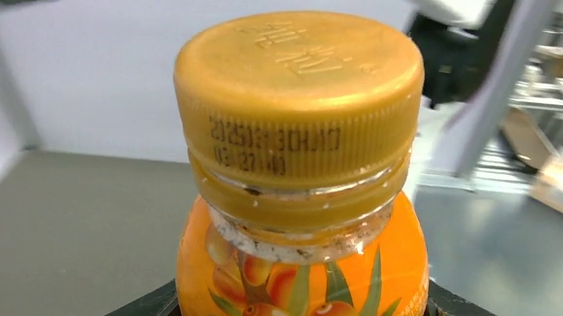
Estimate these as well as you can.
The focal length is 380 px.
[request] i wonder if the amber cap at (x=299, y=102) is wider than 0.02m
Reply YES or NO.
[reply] YES
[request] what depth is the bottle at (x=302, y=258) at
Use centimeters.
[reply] 7.1cm
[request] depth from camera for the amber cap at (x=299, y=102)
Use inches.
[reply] 2.0in
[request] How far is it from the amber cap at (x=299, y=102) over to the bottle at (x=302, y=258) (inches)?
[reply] 1.2in
